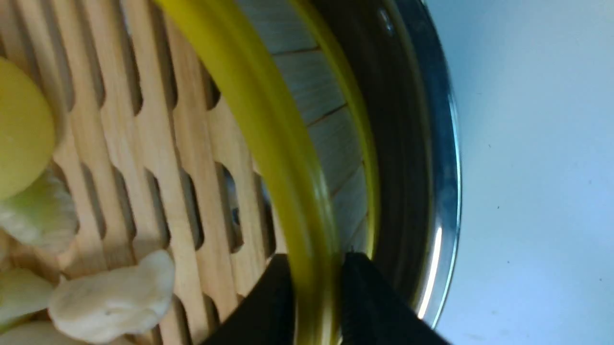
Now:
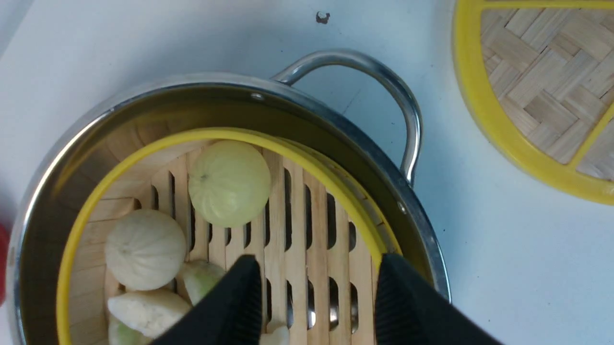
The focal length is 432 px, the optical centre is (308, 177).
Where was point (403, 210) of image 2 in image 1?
[386, 25]
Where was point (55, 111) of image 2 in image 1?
out of view
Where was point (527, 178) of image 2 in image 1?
out of view
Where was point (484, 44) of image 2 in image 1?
out of view
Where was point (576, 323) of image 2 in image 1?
out of view
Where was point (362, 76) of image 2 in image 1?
out of view
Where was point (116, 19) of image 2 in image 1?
out of view
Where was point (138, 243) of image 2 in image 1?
out of view
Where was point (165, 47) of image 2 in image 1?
out of view
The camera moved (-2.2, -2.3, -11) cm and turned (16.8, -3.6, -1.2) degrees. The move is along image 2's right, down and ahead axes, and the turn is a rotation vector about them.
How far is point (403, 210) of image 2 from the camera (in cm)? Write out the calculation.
Match in image 1: (386, 25)
Lens distortion: small
Corrected for the turn = (386, 25) rotated by (-16.8, 3.6, 1.2) degrees = (411, 158)
Disparity in y = 158 - 210 = -52 px
Pixels from centre = 158 - 177 = -19 px
Depth = (focal length * move down - pixels from centre * move ahead) / disparity = (432 * (-2.3) - (-19) * (-11)) / (-52) = (-993.6 - 209) / (-52) = -1202.6 / (-52) = 23.1 cm
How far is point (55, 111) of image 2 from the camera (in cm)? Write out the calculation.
Match in image 1: out of view, so can't triangulate
Estimated depth: about 35.3 cm
